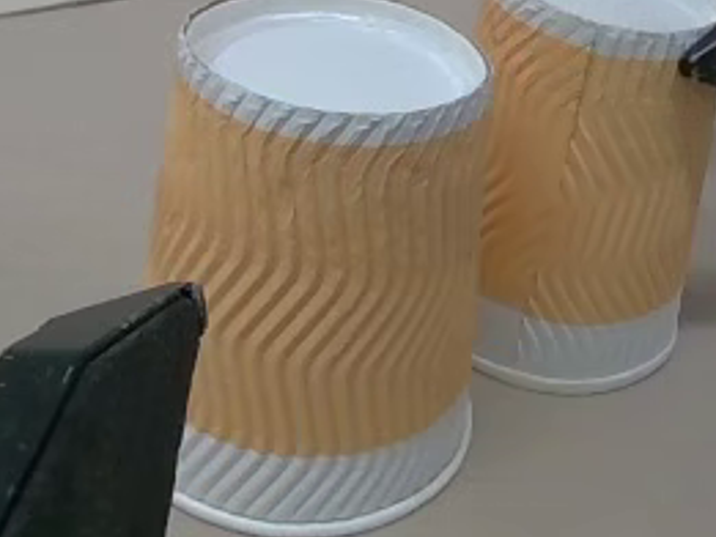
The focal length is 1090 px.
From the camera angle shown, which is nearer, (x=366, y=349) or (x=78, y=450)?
(x=78, y=450)

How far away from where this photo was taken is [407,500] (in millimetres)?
224

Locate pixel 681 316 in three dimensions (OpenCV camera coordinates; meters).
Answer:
(0.087, 0.013, 0.285)

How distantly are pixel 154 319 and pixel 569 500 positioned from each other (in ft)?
0.508

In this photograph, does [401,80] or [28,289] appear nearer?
[401,80]

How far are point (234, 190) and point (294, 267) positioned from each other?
0.057 feet

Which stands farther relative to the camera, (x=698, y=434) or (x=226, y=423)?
(x=698, y=434)

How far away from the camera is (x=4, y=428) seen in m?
0.074

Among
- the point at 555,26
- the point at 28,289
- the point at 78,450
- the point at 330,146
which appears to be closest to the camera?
the point at 78,450

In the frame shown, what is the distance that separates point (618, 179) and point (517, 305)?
3.8 centimetres

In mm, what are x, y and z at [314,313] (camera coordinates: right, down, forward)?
(-7, 8, 195)

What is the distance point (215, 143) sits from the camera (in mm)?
181

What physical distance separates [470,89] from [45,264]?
0.134 metres

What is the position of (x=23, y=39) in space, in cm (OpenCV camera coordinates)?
(-11.2, -7.8, 37.8)

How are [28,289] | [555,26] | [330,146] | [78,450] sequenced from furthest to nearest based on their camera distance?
[28,289] > [555,26] > [330,146] > [78,450]

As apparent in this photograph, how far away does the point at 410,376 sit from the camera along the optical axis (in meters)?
0.210

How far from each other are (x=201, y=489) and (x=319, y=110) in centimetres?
8.1

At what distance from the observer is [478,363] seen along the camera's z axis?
0.259m

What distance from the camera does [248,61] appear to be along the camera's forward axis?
19.0 centimetres

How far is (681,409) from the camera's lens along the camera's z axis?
254 millimetres

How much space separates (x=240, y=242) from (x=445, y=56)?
0.052 meters

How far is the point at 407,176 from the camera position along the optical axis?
18.8 centimetres

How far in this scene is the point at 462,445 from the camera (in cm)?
23.6
